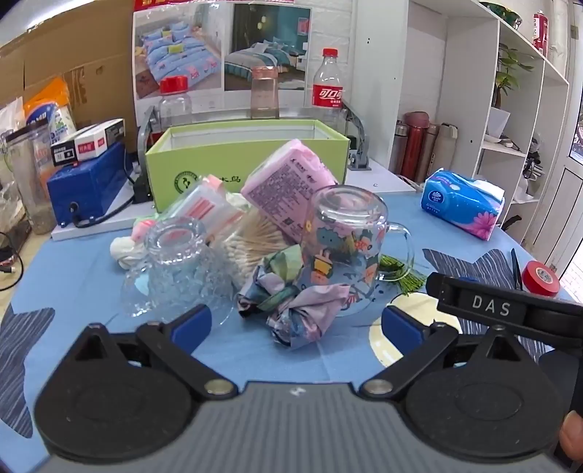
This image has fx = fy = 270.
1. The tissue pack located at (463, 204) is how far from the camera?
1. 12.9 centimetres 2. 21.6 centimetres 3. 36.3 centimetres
3.
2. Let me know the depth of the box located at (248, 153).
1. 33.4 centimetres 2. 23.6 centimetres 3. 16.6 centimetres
1.
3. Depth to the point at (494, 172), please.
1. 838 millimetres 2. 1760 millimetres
1.
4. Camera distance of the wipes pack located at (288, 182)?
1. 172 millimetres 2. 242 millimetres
2.
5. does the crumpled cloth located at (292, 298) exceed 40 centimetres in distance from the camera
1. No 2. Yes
1.
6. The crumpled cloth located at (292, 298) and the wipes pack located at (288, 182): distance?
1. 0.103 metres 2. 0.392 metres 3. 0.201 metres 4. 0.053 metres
1.
